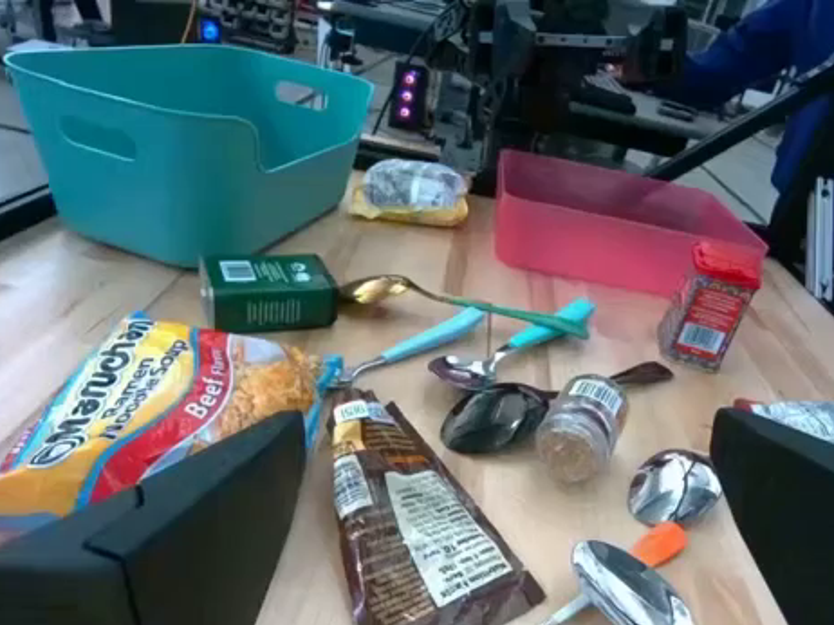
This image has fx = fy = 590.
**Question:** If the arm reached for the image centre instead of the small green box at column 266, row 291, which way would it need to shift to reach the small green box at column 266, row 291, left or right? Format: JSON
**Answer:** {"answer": "left"}

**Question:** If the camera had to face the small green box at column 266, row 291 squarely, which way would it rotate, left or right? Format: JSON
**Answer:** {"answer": "left"}

